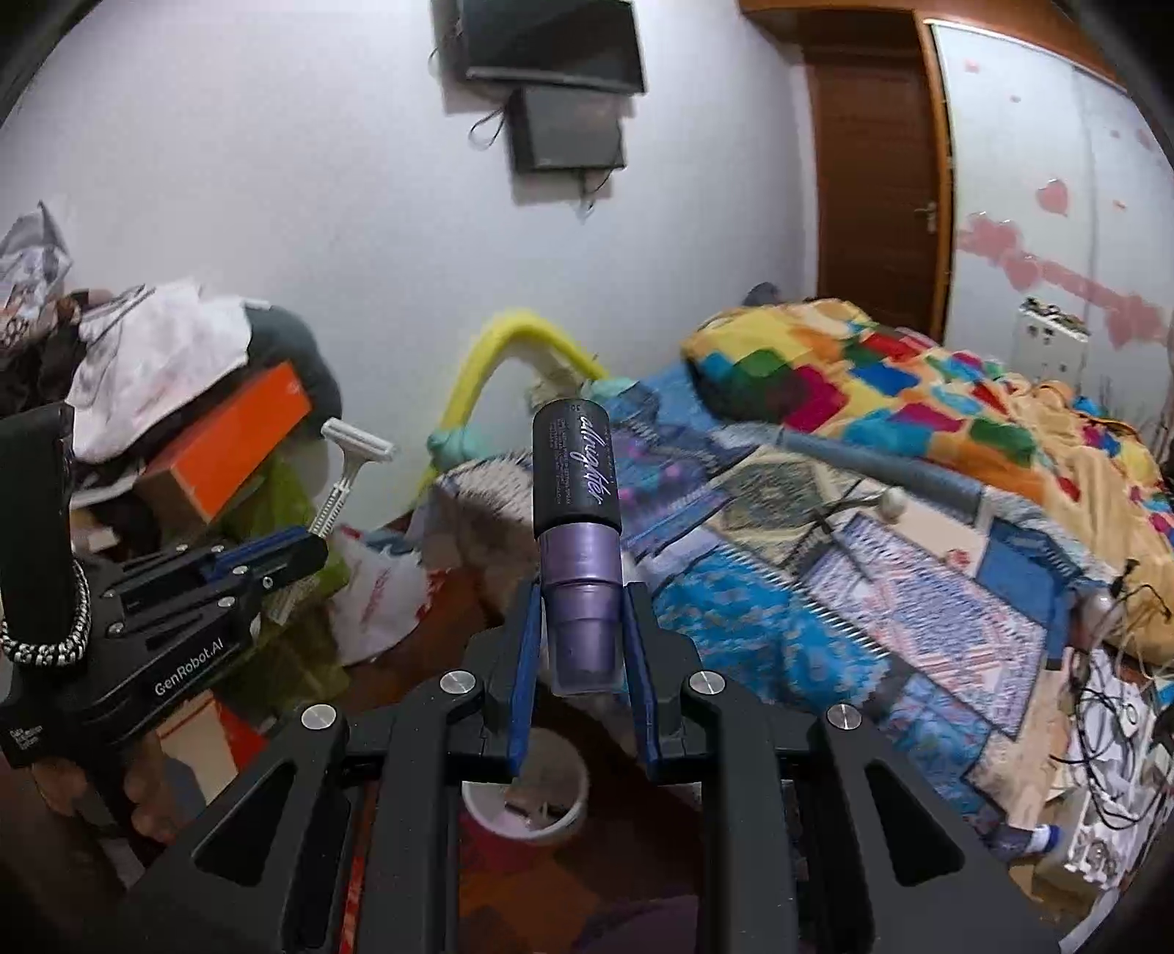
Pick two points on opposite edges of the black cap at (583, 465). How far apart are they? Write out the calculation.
Physical size ≈ 2.3 cm
Opposite edges: (533, 469), (613, 463)
Size in pixels = √((613 − 533)² + (469 − 463)²) = 80 px
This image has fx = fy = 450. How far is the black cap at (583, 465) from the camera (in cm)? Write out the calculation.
Distance = focal length × physical size ÷ size in pixels = 450 × 2.3 ÷ 80 = 12.9 cm
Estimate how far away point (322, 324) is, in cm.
91.7
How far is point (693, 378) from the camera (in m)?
0.943
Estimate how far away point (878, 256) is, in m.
2.037
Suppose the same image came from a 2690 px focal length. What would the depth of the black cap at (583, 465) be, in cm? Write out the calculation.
Distance = focal length × physical size ÷ size in pixels = 2690 × 2.3 ÷ 80 = 77.3 cm
